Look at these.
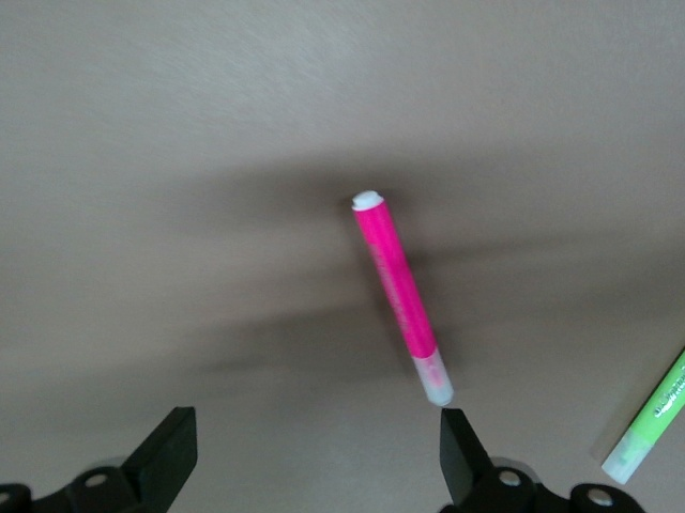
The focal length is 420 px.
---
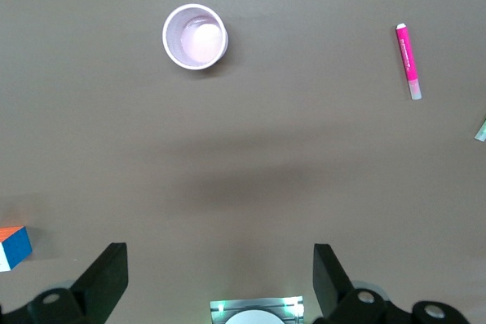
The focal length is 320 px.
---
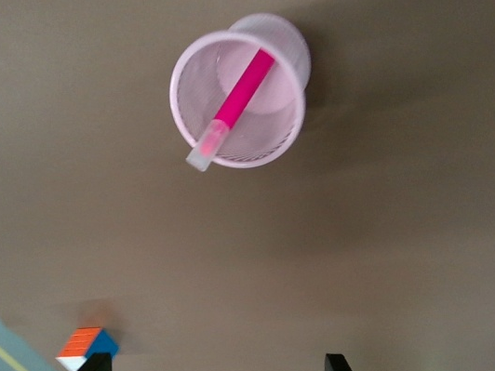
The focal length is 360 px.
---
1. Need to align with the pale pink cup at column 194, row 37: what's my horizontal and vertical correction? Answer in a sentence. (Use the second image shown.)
Depth aside, aligning with the pale pink cup at column 194, row 37 needs a move of 70mm left and 187mm up.
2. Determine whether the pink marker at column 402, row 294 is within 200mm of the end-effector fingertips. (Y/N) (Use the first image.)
Y
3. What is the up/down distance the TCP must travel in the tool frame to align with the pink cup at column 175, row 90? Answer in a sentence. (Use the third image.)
The tool-frame vertical offset from the gripper line to the pink cup at column 175, row 90 comes out to 144mm up.
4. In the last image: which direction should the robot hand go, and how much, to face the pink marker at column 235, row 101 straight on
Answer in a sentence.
The in-plane displacement between the gripper axis and the pink marker at column 235, row 101 amounts to 5mm right and 142mm up.
